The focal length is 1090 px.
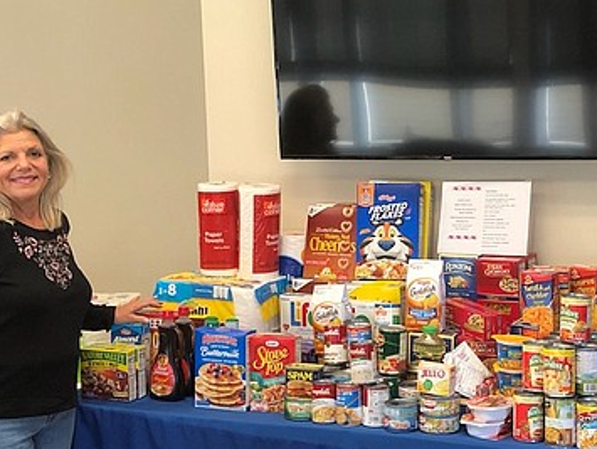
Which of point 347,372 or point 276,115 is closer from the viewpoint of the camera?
point 347,372

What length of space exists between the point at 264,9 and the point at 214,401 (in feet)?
4.66

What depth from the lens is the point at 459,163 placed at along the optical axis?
338cm

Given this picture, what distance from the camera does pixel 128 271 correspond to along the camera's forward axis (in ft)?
16.1

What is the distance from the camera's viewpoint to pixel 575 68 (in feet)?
10.1

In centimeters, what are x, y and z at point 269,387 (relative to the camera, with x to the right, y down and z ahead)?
(-7, 40, 272)

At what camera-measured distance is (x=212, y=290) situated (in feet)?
9.82

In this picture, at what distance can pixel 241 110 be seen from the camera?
371 cm

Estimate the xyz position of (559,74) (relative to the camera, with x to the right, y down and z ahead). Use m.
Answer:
(0.76, -0.44, 3.12)

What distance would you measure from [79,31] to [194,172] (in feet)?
2.65

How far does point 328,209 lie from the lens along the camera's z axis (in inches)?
133

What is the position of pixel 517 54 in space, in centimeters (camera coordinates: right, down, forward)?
(64, -50, 317)

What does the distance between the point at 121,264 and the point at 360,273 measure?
2105 mm

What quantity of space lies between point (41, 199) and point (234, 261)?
752mm

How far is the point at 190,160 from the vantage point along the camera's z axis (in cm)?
466

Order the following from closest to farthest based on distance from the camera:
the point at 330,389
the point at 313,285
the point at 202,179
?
the point at 330,389, the point at 313,285, the point at 202,179

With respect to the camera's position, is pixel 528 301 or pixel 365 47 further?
pixel 365 47

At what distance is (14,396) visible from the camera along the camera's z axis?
2.64 m

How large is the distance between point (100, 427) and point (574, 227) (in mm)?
1478

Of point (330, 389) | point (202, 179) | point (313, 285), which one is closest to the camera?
point (330, 389)

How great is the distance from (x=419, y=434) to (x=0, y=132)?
1.20 metres

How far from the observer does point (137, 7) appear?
4.68 metres
